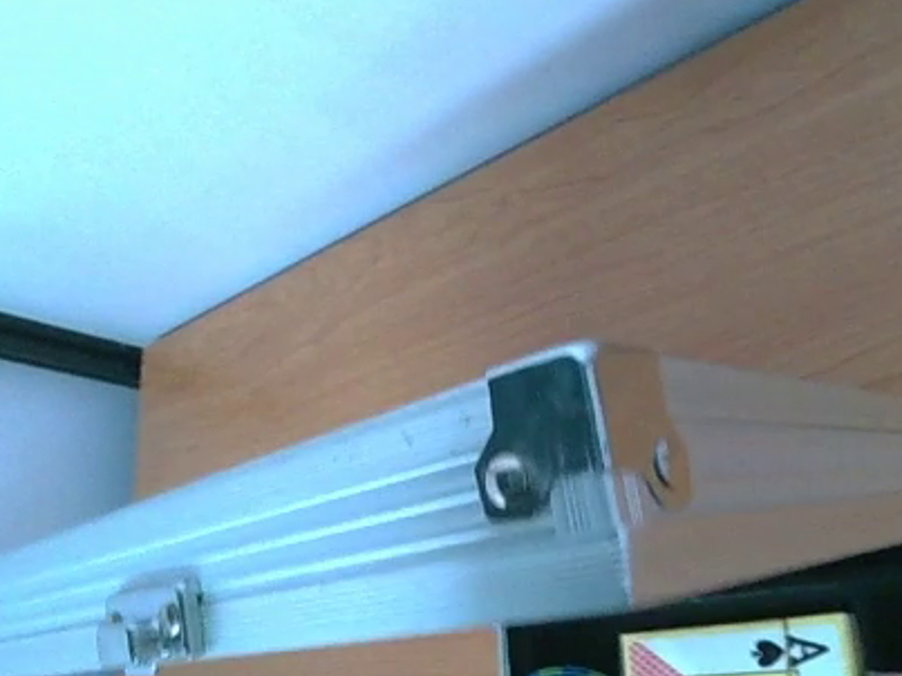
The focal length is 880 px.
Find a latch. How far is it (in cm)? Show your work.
Location: (151, 630)
Endpoints: (146, 579), (152, 675)
Apparent size = √((152 − 146)² + (675 − 579)²) = 96 px
Physical size ≈ 1.8 cm
Distance = focal length × physical size ÷ apparent size = 880 × 1.8 ÷ 96 = 16.5 cm
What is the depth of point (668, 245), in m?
0.390
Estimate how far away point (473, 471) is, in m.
0.111
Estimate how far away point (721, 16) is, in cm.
38.1
